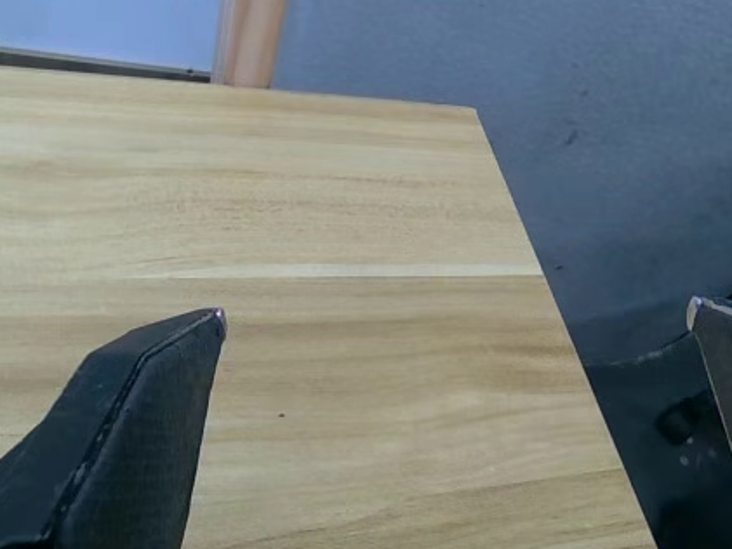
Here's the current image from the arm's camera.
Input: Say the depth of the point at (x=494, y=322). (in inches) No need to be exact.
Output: Looks like 9 inches.
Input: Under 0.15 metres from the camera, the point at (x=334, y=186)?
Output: no
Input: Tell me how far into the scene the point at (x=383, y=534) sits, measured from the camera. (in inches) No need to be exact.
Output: The point at (x=383, y=534) sits about 7 inches away.
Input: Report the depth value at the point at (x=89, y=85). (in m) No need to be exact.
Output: The point at (x=89, y=85) sits about 0.25 metres away.
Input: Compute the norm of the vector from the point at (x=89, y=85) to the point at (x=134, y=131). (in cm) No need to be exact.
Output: I get 3 centimetres.
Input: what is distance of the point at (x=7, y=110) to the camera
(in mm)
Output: Looks like 234 millimetres.
